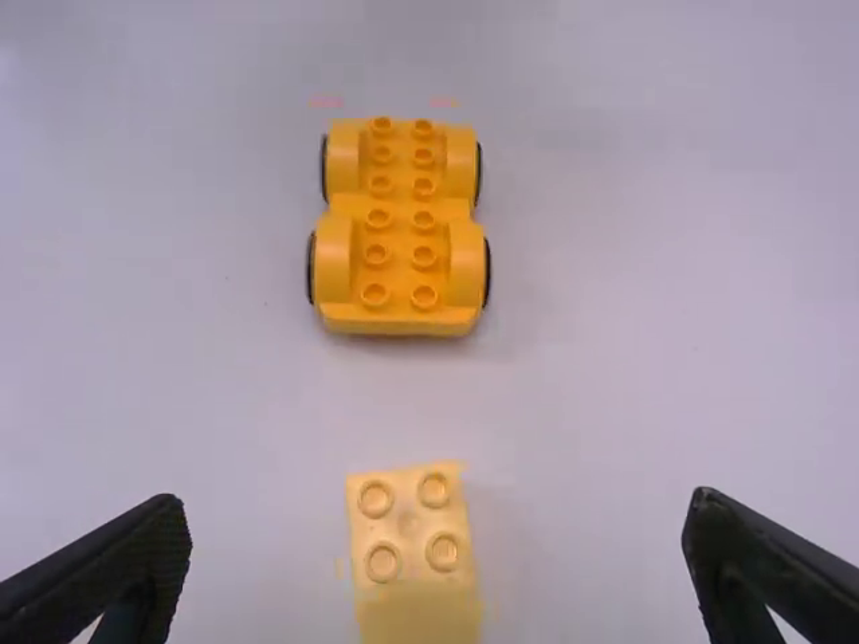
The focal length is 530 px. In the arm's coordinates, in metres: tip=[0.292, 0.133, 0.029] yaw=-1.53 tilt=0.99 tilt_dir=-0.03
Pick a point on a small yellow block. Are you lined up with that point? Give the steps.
Small yellow block: at (414, 538)
Going straight down, the gripper lands at: (418, 555)
Gap right in the image: about -0.002 m
Gap up in the image: about 0.004 m
Image right, in the arm's axes = (cos(yaw), sin(yaw)) = (cos(-1.53), sin(-1.53)) = (0.041, -0.999)
Image up, in the arm's axes = (-sin(yaw), cos(yaw)) = (0.999, 0.041)
Move = gap right * image right + gap up * image up = -0.002 * (0.041, -0.999) + 0.004 * (0.999, 0.041) = (0.004, 0.002) m
New position = tip + move = (0.292, 0.133) + (0.004, 0.002) = (0.296, 0.135) m
Length of the move = sqrt(0.004^2 + 0.002^2) = 0.004 m
Lined up (within 0.02 m)? 0.004 < 0.02, so yes
